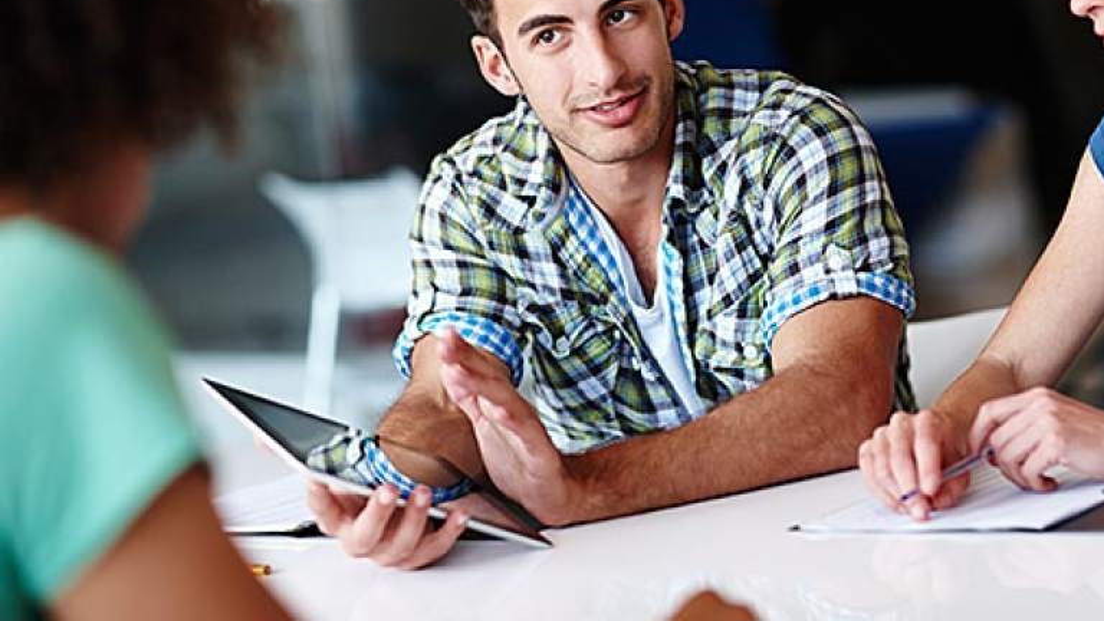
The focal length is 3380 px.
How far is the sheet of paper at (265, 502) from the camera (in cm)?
273.7
